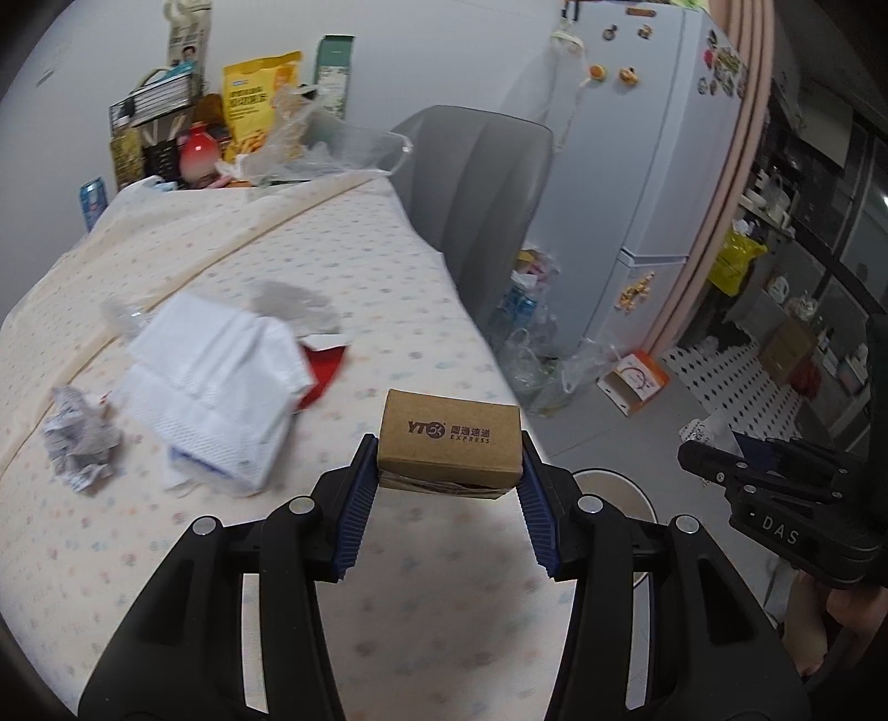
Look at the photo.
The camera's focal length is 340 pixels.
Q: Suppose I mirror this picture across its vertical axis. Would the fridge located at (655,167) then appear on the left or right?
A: Left.
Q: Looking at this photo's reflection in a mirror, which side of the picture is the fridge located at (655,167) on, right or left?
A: Left.
